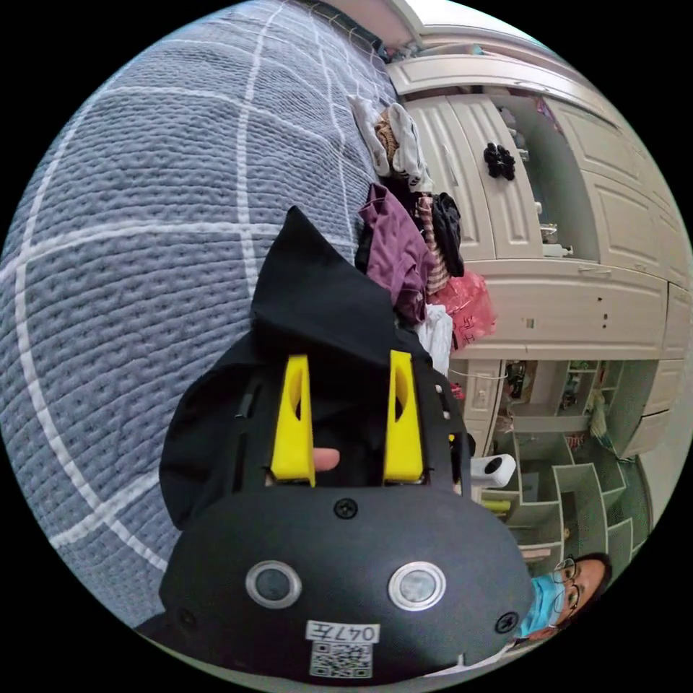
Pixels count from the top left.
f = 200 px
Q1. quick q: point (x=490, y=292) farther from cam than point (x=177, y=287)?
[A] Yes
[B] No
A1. [A]

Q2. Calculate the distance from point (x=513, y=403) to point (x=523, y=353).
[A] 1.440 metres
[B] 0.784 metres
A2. [B]

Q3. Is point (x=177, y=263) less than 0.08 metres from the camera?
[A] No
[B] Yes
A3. [A]

